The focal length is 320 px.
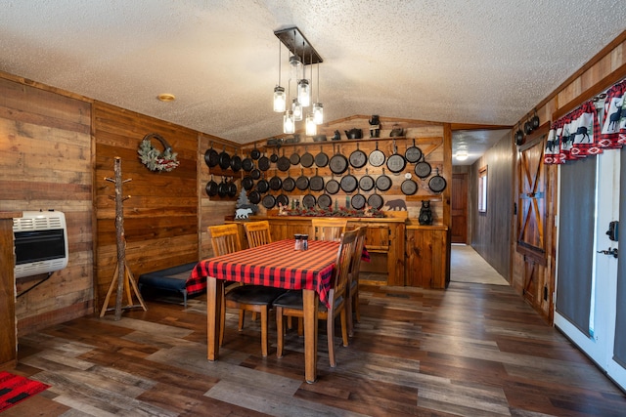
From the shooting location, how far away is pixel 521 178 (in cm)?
420

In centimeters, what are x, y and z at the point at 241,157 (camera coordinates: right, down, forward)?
(-131, -93, 585)

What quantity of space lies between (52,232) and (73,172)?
71 cm

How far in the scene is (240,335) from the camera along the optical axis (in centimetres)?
291

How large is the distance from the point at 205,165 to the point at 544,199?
178 inches

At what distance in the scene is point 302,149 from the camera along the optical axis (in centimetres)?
554

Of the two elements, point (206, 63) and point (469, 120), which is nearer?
point (206, 63)

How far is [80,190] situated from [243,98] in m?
2.01

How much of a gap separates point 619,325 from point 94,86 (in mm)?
4701

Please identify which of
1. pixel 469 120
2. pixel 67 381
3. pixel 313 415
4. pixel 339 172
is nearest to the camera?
pixel 313 415

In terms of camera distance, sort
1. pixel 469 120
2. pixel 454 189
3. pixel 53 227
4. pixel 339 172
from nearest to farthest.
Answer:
pixel 53 227 < pixel 469 120 < pixel 339 172 < pixel 454 189

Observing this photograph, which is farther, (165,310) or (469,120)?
(469,120)

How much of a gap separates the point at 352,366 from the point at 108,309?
2.79 metres

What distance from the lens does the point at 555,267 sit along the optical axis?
3.15 m

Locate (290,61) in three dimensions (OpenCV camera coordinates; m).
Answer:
(-0.18, -1.21, 2.63)

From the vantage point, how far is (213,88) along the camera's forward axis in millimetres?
3479

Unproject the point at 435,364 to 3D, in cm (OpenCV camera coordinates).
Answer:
(91, 115, 236)

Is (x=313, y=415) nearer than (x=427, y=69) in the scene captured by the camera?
Yes

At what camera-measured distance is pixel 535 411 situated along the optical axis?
1841 millimetres

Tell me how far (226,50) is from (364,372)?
9.09 ft

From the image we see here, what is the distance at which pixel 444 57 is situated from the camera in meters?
2.69

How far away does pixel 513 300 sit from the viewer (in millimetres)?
3936

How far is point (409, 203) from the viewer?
5.00 metres
